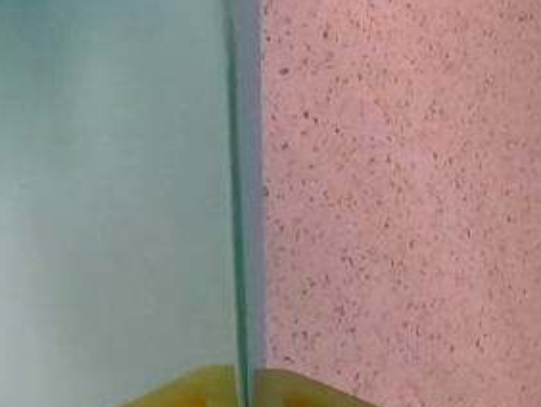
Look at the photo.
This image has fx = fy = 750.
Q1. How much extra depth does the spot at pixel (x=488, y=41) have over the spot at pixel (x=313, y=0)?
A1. 11.4 cm

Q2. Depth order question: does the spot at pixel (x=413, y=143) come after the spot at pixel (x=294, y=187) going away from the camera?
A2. yes

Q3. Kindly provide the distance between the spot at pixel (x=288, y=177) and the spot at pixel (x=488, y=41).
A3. 18.7 cm

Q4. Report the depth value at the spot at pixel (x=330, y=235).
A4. 31.1 cm

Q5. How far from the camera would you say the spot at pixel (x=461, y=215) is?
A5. 39.1 cm

